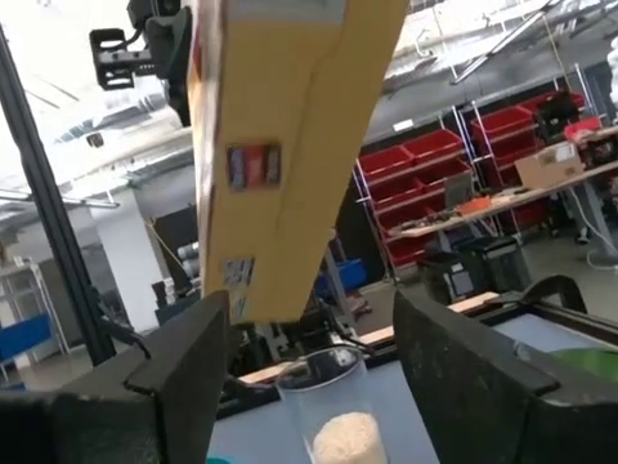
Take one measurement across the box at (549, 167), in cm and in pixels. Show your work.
Real size ≈ 23.6 cm
Edge pixels: (543, 151), (556, 183)
Size in pixels = √((556 − 543)² + (183 − 151)²) = 35 px
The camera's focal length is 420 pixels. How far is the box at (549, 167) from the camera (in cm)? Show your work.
Distance from the camera = focal length × real size ÷ size in pixels = 420 × 23.6 ÷ 35 = 283.2 cm
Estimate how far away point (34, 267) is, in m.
4.43
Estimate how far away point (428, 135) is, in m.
4.23
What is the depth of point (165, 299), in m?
2.94
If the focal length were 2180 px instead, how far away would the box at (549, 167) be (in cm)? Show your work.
Distance from the camera = focal length × real size ÷ size in pixels = 2180 × 23.6 ÷ 35 = 1469.9 cm
